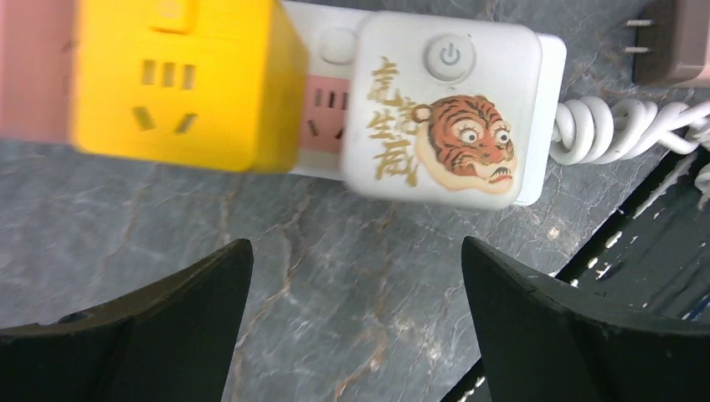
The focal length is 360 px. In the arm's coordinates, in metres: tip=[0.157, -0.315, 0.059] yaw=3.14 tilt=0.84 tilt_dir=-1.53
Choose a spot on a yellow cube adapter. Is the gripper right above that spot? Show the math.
Yellow cube adapter: pixel (193, 64)
Going straight down, the gripper lands at: (361, 231)
Error right in the image ≈ -0.046 m
Error up in the image ≈ 0.062 m
Image right, in the arm's axes = (cos(yaw), sin(yaw)) = (cos(3.14), sin(3.14)) = (-1.000, 0.002)
Image up, in the arm's axes = (-sin(yaw), cos(yaw)) = (-0.002, -1.000)
Move = error right × image right + error up × image up = -0.046 × (-1.000, 0.002) + 0.062 × (-0.002, -1.000) = (0.046, -0.062) m
Goal = tip + move = (0.157, -0.315) + (0.046, -0.062) = (0.203, -0.377) m
Distance to move = √(0.046² + (-0.062)²) = 0.077 m
Lined up (within 0.02 m)? 0.077 ≥ 0.02, so no
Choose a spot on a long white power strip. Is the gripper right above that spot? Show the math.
Long white power strip: pixel (326, 24)
Going straight down, the gripper lands at: (361, 231)
Error right in the image ≈ -0.014 m
Error up in the image ≈ 0.099 m
Image right, in the arm's axes = (cos(yaw), sin(yaw)) = (cos(3.14), sin(3.14)) = (-1.000, 0.002)
Image up, in the arm's axes = (-sin(yaw), cos(yaw)) = (-0.002, -1.000)
Move = error right × image right + error up × image up = -0.014 × (-1.000, 0.002) + 0.099 × (-0.002, -1.000) = (0.014, -0.099) m
Goal = tip + move = (0.157, -0.315) + (0.014, -0.099) = (0.171, -0.414) m
Distance to move = √(0.014² + (-0.099)²) = 0.100 m
Lined up (within 0.02 m)? 0.100 ≥ 0.02, so no
